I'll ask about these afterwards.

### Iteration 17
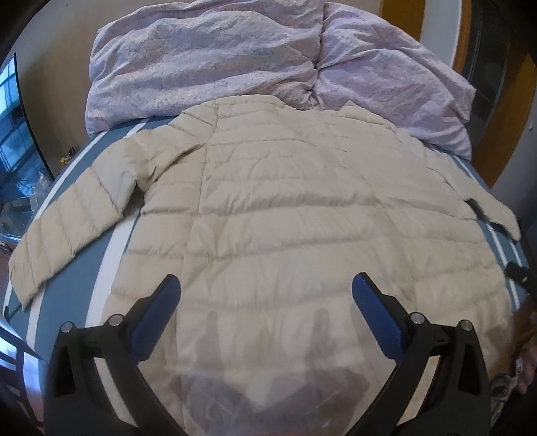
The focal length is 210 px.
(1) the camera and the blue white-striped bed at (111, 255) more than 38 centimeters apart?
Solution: no

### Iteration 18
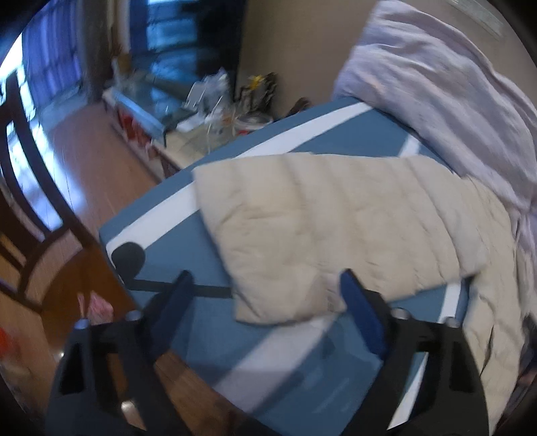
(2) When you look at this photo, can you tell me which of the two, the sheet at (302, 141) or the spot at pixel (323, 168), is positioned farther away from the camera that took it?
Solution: the sheet at (302, 141)
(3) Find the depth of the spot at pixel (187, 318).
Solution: 12.1 centimeters
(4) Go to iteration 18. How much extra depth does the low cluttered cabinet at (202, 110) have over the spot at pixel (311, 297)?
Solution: 60.6 centimeters

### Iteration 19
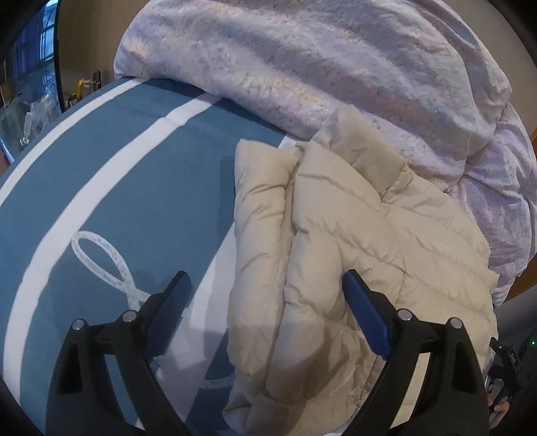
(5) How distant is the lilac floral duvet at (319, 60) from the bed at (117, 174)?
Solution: 24.3 centimeters
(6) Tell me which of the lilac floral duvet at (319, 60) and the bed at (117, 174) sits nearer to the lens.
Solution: the bed
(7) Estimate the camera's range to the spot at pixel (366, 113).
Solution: 21.5 centimeters

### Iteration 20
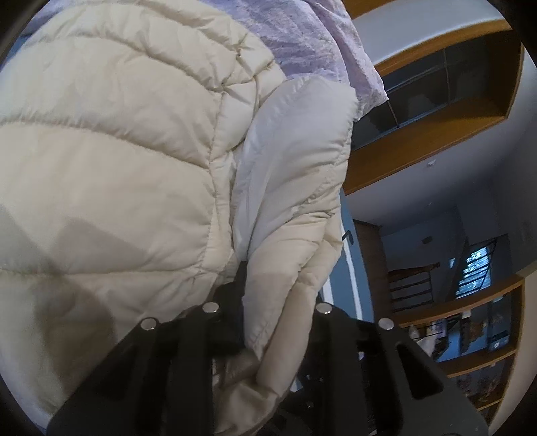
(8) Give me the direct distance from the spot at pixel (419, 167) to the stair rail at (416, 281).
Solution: 286.2 centimeters
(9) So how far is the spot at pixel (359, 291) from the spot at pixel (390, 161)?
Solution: 111.9 centimeters
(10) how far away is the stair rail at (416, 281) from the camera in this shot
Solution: 294.2 centimeters
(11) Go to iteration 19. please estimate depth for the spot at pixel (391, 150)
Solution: 16.0 centimeters
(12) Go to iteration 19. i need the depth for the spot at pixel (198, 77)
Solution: 20.5 centimeters

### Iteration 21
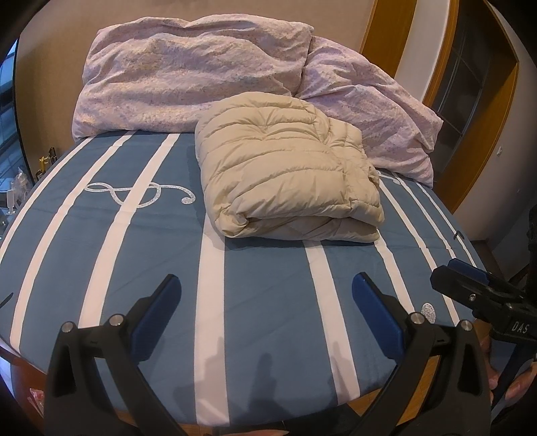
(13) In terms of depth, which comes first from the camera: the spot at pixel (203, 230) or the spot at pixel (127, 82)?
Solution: the spot at pixel (203, 230)
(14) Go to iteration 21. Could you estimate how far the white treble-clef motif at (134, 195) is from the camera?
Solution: 25.7 centimeters
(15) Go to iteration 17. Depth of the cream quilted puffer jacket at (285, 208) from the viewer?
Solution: 20.7 centimeters
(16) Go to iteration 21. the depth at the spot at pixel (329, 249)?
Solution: 26.8 centimeters
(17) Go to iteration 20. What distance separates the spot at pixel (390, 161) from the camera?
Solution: 120.2 centimeters
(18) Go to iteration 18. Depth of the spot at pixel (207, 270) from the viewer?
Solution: 14.3 centimeters
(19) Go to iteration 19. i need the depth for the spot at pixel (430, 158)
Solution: 21.7 centimeters
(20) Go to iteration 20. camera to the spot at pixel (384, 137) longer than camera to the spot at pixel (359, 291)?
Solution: yes
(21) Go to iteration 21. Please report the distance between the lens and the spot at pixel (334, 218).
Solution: 25.9 centimeters
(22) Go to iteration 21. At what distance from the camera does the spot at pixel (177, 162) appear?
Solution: 34.2 centimeters
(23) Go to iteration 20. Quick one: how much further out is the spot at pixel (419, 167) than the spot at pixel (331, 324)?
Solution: 105.1 centimeters
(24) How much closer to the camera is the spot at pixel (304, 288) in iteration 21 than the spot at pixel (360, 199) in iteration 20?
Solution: 132.9 centimeters
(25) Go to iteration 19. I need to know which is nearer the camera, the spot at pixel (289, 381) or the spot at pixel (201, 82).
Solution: the spot at pixel (289, 381)
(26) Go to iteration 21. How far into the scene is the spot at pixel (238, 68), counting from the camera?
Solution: 39.1 centimeters
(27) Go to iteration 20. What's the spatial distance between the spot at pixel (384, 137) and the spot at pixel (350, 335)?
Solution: 158.4 centimeters
